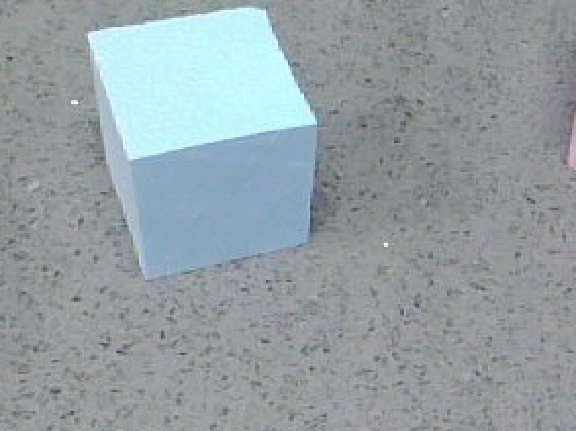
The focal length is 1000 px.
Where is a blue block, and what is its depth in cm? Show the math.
Pixel: (205, 115)
Opposite edges: (186, 17), (235, 259)
Apparent size = √((235 - 186)² + (259 - 17)²) = 247 px
Actual size ≈ 8.3 cm
Distance from the camera = focal length · actual size / apparent size = 1000 · 8.3 / 247 = 33.6 cm
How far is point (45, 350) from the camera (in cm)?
32.3
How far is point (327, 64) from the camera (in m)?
0.42
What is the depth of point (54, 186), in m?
0.36
